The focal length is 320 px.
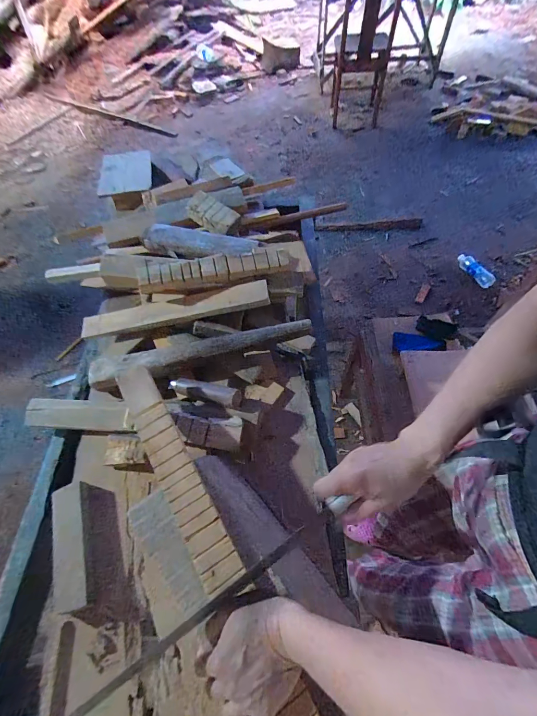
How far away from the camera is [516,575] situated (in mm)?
300

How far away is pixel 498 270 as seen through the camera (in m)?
1.607

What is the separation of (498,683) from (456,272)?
1759 mm

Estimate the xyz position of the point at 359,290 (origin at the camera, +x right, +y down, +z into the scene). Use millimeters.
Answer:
(455, -336, 1597)

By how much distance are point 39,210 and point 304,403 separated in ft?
7.494

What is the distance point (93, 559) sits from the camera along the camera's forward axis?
0.475 m

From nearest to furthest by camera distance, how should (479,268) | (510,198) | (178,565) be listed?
(178,565)
(479,268)
(510,198)

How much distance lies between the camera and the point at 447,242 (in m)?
1.756

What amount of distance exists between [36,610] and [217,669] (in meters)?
0.347

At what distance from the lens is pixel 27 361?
4.773 ft

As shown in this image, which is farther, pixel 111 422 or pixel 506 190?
pixel 506 190

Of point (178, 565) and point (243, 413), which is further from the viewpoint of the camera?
point (243, 413)

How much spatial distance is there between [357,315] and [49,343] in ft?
4.754

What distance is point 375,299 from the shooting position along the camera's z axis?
5.131 feet

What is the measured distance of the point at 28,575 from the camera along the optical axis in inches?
19.67

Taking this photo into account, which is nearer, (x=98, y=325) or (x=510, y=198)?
(x=98, y=325)

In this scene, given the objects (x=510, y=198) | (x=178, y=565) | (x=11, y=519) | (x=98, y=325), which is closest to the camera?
(x=178, y=565)

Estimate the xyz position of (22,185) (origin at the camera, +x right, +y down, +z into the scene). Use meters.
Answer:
(-1.656, -1.164, 2.165)

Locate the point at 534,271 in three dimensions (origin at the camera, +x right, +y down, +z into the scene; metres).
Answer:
(1.291, -0.422, 1.562)

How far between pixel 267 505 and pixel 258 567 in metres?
0.111

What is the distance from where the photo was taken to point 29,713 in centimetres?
42.0

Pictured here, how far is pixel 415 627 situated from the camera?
0.491 metres

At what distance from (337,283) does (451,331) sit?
0.784 metres
